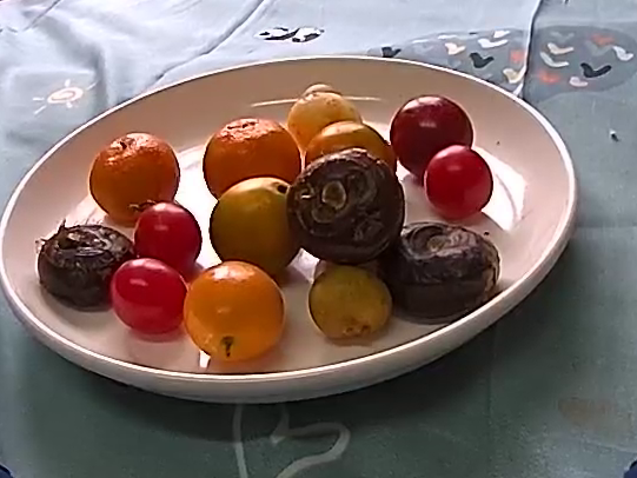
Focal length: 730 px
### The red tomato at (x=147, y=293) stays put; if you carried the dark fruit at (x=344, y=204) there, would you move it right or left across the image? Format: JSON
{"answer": "left"}

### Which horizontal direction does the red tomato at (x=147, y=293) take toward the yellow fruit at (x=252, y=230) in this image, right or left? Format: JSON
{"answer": "right"}

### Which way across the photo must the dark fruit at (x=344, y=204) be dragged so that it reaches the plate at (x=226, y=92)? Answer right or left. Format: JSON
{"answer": "left"}

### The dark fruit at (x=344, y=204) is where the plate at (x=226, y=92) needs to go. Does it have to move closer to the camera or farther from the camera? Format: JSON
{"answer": "closer"}

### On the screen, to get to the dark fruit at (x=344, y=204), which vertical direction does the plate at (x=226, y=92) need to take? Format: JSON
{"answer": "down"}

